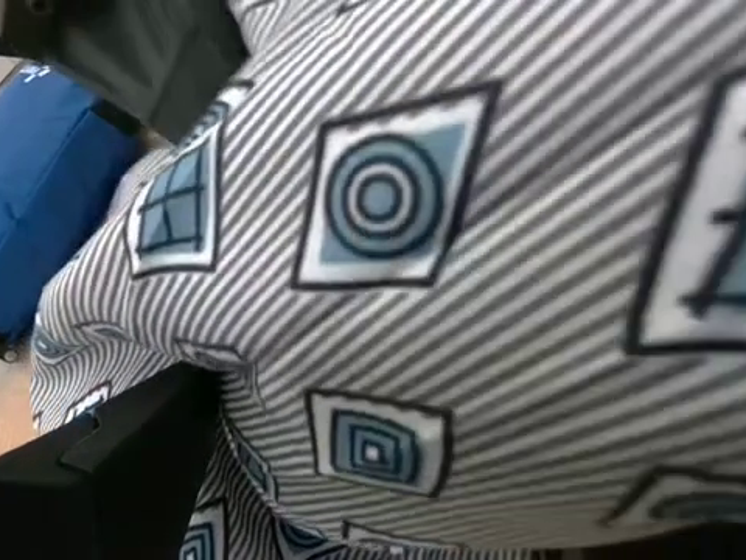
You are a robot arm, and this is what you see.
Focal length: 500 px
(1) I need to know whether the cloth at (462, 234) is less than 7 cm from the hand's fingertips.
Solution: Yes.
